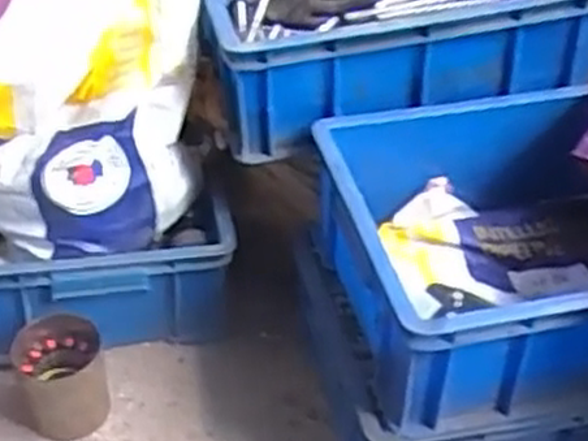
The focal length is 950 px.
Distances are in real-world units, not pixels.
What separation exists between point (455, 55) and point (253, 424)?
1.412 feet

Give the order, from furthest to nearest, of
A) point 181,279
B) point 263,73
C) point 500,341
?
1. point 181,279
2. point 263,73
3. point 500,341

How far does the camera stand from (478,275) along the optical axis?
3.139 feet

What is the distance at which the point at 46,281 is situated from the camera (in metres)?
0.99

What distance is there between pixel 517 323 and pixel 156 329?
1.481 ft

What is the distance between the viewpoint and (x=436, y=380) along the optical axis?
0.80 m

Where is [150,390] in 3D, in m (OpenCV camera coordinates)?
(-0.154, 0.182, 1.010)

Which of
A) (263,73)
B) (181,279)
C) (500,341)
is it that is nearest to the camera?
(500,341)

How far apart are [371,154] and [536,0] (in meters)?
0.22

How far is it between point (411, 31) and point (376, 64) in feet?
0.15

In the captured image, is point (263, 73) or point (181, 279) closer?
point (263, 73)

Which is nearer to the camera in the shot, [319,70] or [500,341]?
[500,341]

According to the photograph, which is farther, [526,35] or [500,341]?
[526,35]

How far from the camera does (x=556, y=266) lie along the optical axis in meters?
0.98

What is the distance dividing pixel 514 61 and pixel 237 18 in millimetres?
293

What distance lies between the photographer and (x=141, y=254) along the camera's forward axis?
39.20 inches

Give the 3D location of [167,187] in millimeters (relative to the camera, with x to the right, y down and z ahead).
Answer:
(-138, -35, 1027)

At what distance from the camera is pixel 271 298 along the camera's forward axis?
105.8 centimetres

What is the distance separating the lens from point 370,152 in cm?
98.0

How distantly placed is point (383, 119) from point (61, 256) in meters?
0.36

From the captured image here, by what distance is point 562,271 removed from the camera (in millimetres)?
980

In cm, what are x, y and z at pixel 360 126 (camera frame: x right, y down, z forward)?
(6.7, -9.4, 96.3)

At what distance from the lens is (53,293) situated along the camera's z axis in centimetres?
99.5
